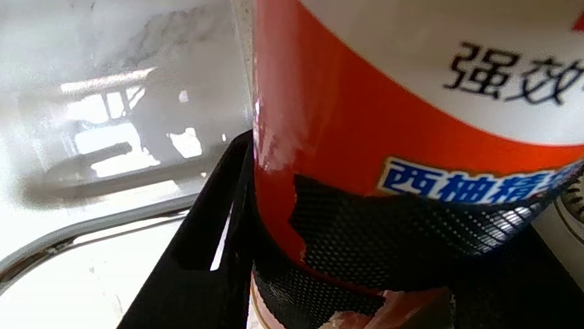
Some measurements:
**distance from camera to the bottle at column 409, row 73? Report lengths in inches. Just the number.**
2.1

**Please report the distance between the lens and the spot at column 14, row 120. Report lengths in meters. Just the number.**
0.436

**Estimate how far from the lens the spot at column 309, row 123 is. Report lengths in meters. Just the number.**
0.066

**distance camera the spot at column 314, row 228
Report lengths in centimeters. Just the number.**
8.2

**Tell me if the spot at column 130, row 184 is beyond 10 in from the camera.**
Yep

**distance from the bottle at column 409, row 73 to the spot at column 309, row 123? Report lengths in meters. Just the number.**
0.019

